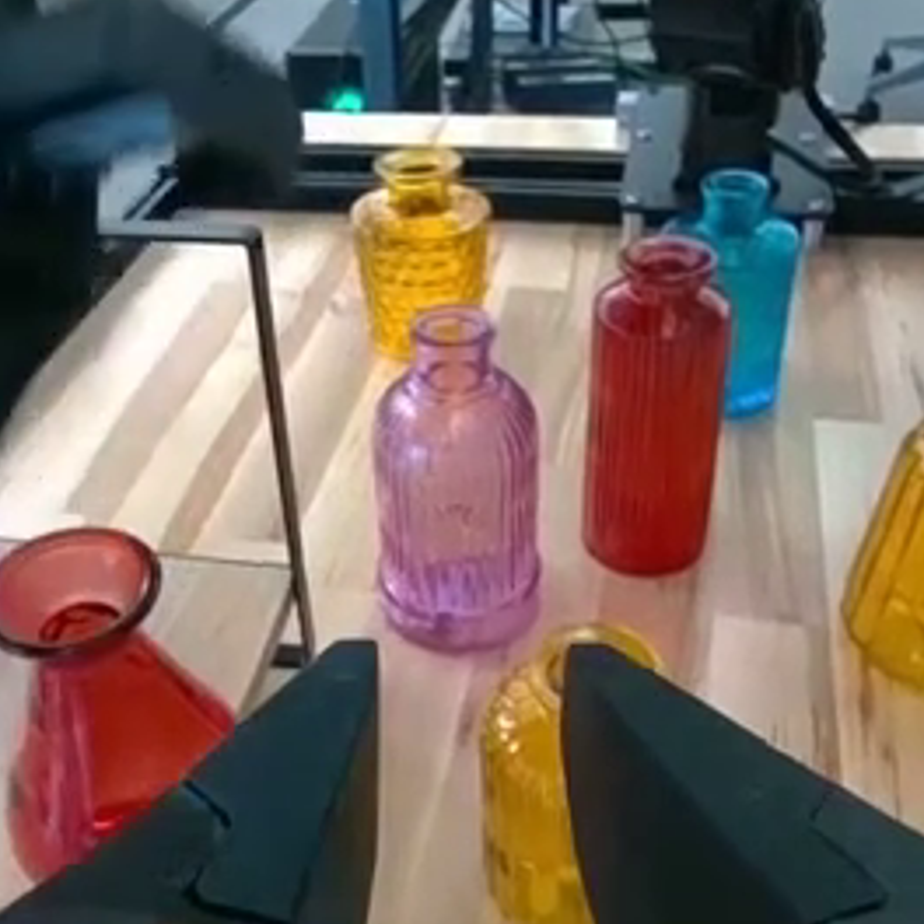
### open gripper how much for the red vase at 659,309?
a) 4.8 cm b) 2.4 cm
a) 4.8 cm

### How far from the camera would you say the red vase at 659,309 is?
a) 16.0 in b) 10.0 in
a) 16.0 in

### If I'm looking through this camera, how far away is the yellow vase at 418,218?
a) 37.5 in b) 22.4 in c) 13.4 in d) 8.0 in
b) 22.4 in

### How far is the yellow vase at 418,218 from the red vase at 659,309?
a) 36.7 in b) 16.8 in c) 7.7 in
c) 7.7 in

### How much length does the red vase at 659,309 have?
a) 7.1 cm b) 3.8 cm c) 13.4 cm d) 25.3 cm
c) 13.4 cm

